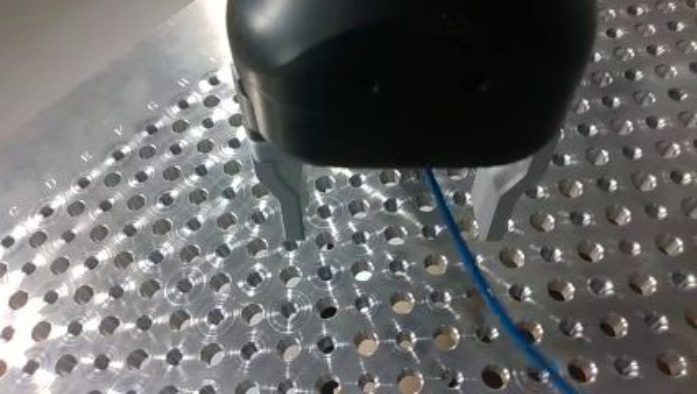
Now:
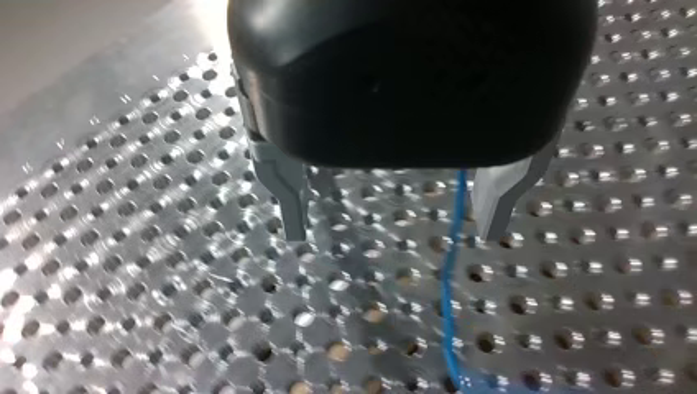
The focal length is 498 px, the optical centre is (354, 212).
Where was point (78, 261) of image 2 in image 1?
[88, 259]
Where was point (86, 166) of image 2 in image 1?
[91, 159]
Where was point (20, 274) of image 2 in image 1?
[29, 274]
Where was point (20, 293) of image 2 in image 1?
[29, 293]
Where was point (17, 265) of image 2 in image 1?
[25, 264]
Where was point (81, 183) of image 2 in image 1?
[88, 176]
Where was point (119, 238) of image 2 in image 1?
[129, 233]
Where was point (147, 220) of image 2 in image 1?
[157, 213]
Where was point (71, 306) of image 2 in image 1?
[83, 305]
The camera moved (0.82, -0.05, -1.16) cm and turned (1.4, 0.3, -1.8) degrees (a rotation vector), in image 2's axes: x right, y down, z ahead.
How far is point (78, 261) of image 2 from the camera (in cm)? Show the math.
Match in image 1: (88, 259)
Lens distortion: small
Corrected for the turn = (88, 259) rotated by (-1.4, -0.3, 1.8) degrees = (82, 263)
Parallax in x = 82 - 78 = 4 px, too small to triangulate
Estimated depth ≈ 22.2 cm
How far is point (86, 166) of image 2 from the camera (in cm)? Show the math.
Match in image 1: (91, 159)
Lens distortion: small
Corrected for the turn = (91, 159) rotated by (-1.4, -0.3, 1.8) degrees = (90, 163)
Parallax in x = 90 - 86 = 4 px, too small to triangulate
Estimated depth ≈ 25.1 cm
